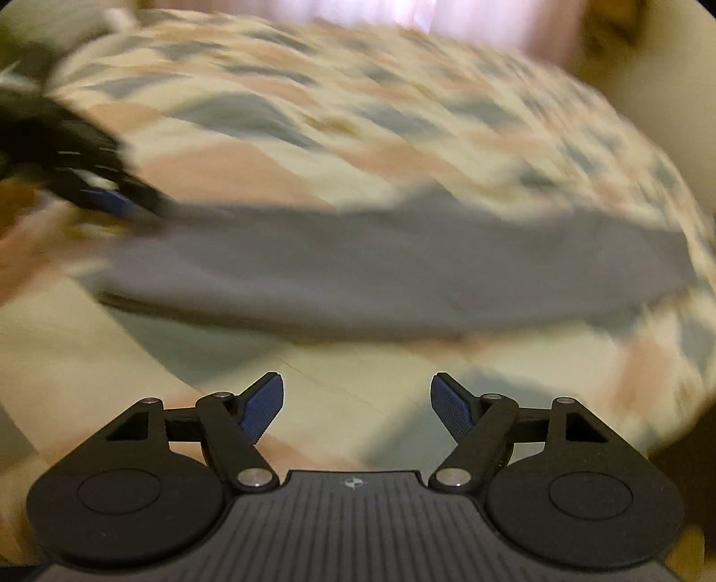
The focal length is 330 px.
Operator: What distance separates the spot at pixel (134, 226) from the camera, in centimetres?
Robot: 23.8 centimetres
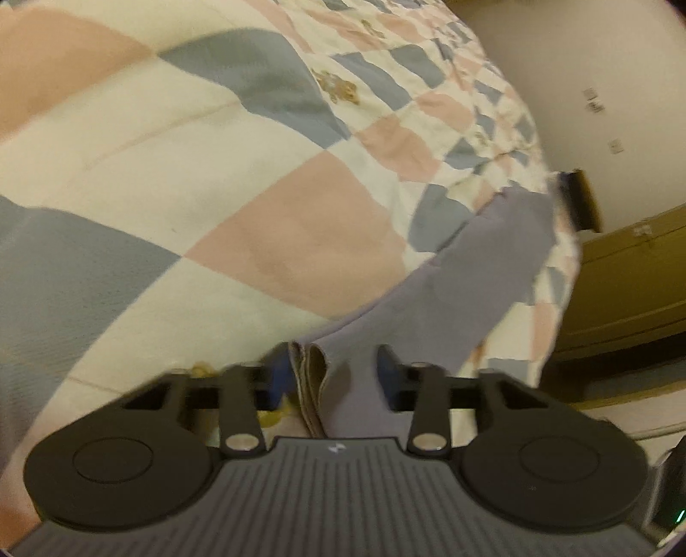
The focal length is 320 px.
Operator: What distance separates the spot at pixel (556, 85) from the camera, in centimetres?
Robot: 152.6 centimetres
